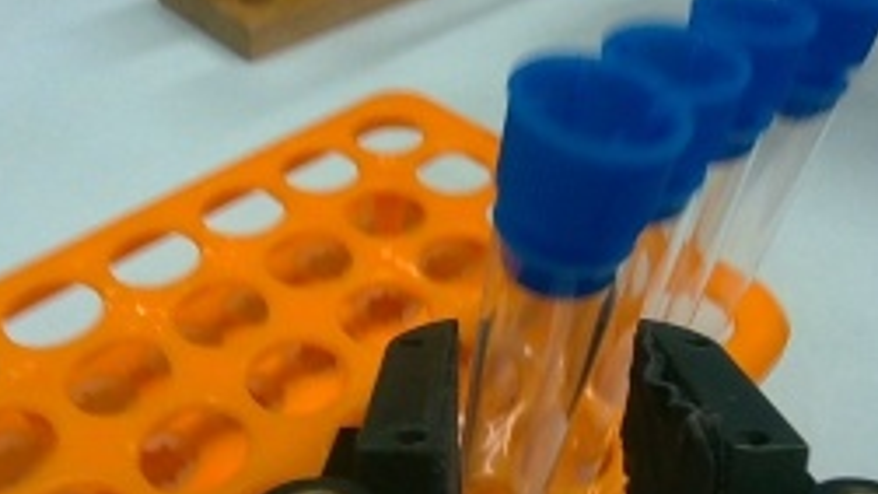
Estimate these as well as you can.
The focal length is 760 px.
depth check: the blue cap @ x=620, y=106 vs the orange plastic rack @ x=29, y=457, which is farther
The orange plastic rack, I'd say.
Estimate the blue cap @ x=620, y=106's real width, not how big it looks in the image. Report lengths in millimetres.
That'd be about 14 mm.
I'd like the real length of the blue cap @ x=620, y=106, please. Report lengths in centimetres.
Probably 2.0 cm.
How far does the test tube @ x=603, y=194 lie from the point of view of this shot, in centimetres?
About 6.2 cm from the camera.
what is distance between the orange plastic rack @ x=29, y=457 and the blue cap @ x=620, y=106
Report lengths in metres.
Straight line: 0.116 m.
